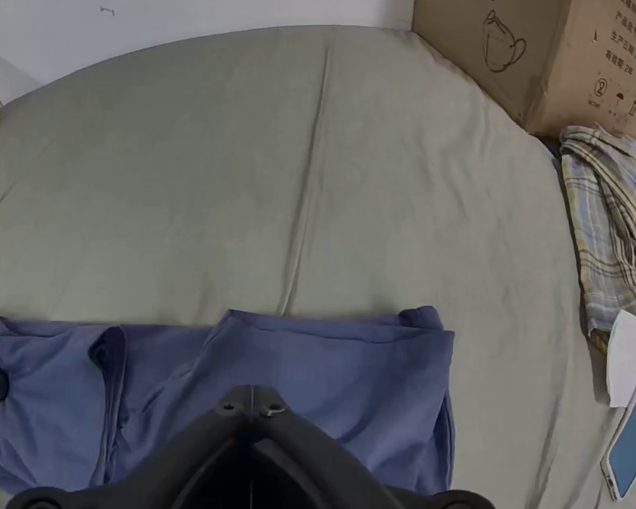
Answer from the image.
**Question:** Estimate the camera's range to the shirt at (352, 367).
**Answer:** approx. 20.0 centimeters

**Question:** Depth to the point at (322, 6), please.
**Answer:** approx. 71.1 centimeters

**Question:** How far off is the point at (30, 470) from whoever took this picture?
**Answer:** approx. 11.7 centimeters

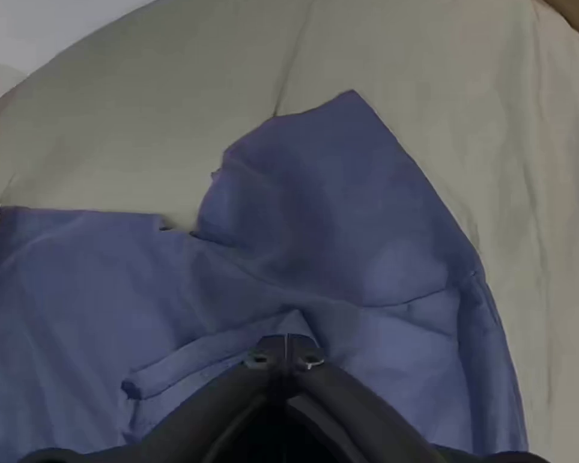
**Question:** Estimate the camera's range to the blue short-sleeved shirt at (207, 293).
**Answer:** approx. 23.4 centimeters

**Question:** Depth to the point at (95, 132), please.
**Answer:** approx. 41.9 centimeters

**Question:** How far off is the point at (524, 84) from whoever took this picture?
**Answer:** approx. 24.5 centimeters

